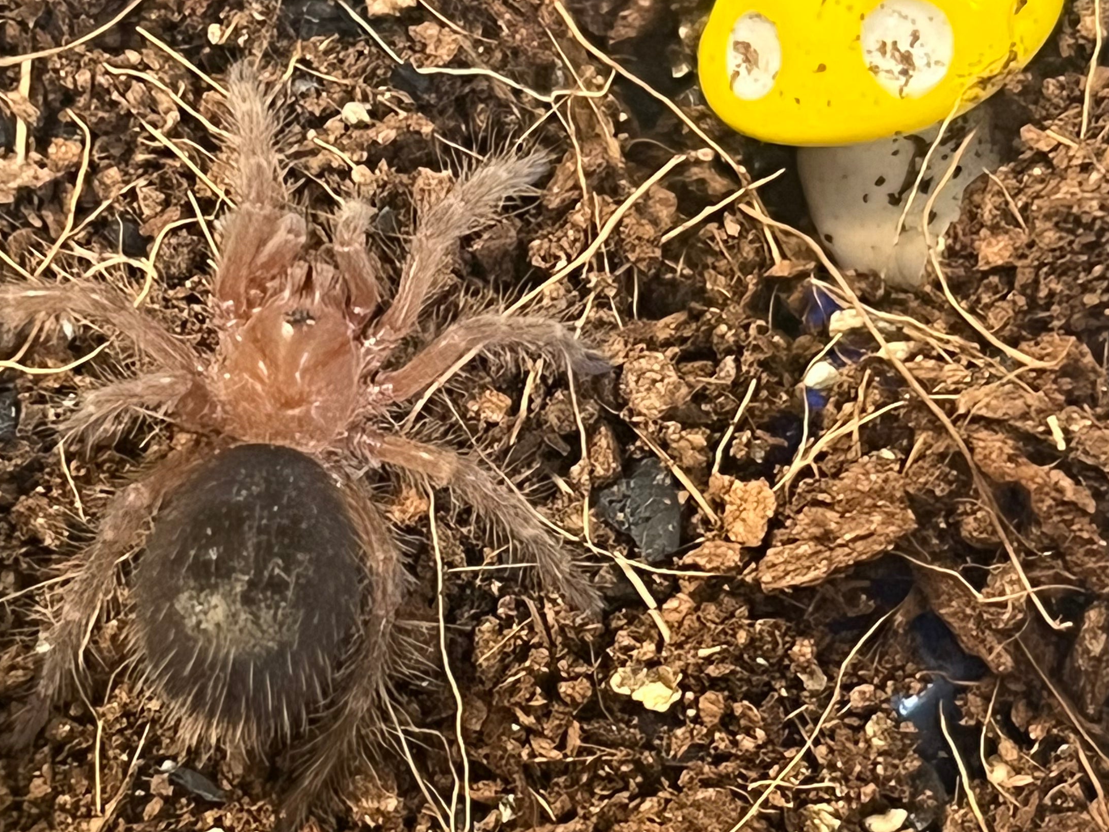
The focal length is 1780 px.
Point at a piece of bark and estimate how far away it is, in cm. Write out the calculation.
Location: (840, 528)
Edges: (762, 583), (901, 482)
Apparent span = √((901 - 762)² + (583 - 482)²) = 172 px
True span ≈ 1.1 cm
Depth = focal length × true span / apparent span = 1780 × 1.1 / 172 = 11.4 cm
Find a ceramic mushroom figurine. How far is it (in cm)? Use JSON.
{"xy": [881, 44], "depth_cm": 11.3}
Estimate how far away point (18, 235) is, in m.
0.117
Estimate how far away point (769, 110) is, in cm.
11.7
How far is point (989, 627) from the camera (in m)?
0.110
